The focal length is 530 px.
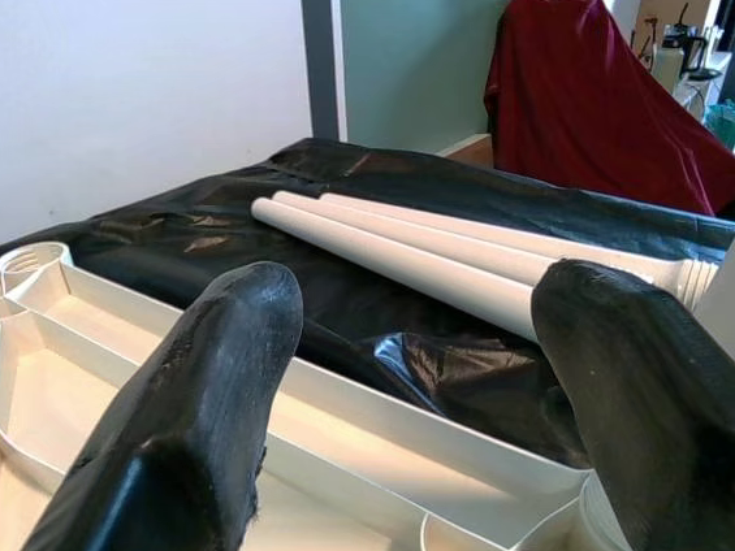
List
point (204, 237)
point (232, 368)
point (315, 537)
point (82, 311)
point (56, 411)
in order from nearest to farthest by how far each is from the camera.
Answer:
1. point (232, 368)
2. point (315, 537)
3. point (56, 411)
4. point (82, 311)
5. point (204, 237)

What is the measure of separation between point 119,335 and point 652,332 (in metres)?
0.344

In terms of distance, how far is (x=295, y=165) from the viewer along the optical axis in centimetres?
74.5

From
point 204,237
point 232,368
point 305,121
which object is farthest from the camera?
point 305,121

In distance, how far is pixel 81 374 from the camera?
31.2 centimetres

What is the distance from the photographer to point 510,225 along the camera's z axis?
52.6 cm

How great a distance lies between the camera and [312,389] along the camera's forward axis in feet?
0.954

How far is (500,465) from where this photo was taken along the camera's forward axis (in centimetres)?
23.0

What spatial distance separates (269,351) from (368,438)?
195 millimetres

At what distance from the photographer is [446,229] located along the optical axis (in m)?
0.443

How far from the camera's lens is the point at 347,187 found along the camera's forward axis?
0.667 meters

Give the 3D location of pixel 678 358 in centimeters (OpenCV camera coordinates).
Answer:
(3.8, 1.0, 6.4)

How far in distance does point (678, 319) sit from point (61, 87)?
0.579 meters

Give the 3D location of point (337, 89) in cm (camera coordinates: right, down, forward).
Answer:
(-4.7, -29.6, 83.0)

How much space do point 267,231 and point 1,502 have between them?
33.0 centimetres

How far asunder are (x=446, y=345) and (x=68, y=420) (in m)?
0.225

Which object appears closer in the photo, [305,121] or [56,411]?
[56,411]

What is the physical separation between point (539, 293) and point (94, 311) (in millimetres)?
359

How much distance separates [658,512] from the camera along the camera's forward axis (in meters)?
0.067

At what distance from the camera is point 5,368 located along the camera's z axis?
313 millimetres

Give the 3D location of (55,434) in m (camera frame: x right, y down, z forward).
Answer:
(-0.159, 0.081, 0.272)

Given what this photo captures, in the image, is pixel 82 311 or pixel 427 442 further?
pixel 82 311

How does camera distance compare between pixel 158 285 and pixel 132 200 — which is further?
pixel 132 200
